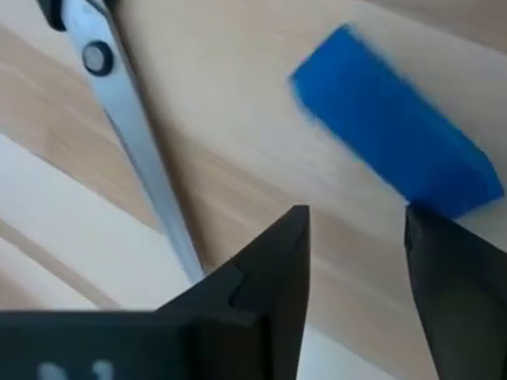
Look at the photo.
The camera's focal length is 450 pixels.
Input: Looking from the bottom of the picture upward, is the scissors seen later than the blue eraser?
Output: yes
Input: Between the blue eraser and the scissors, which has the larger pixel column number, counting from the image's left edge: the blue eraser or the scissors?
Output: the blue eraser
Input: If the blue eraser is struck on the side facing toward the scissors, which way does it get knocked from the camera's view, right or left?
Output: right
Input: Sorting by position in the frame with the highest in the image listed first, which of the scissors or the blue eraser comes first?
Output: the scissors
